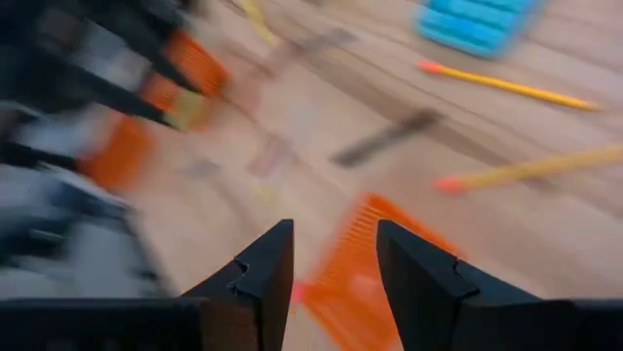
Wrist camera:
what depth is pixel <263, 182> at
That's 49.7 cm.
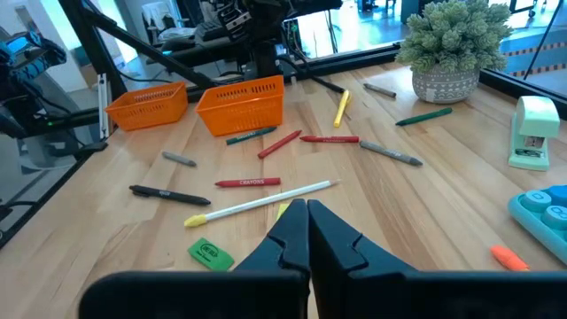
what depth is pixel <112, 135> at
That's 62.0 cm.
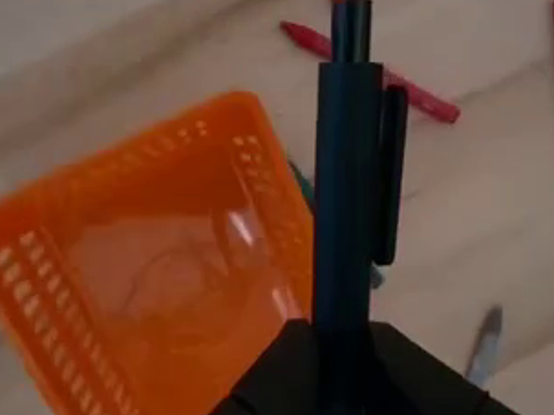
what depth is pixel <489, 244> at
That's 28.9 cm.
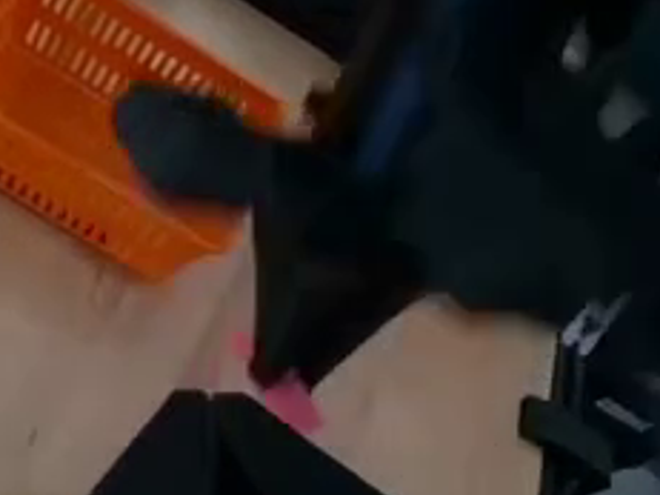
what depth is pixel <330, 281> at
That's 30.4 cm.
